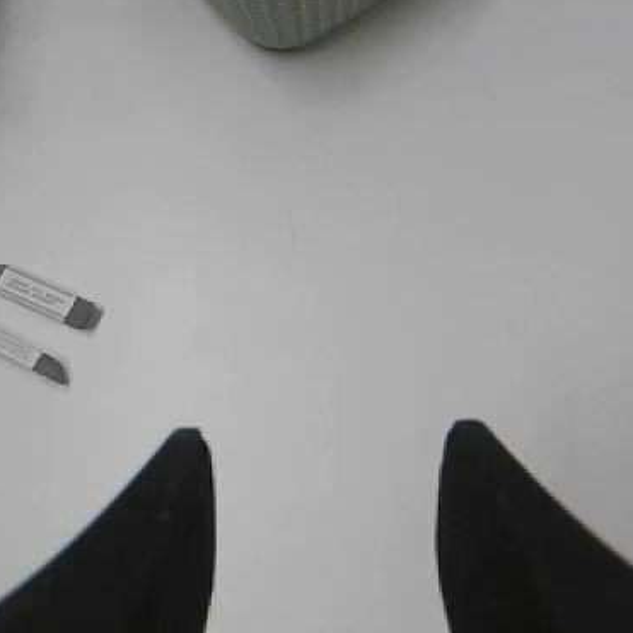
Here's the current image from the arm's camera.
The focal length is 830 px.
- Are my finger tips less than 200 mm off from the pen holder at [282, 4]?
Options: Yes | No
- No
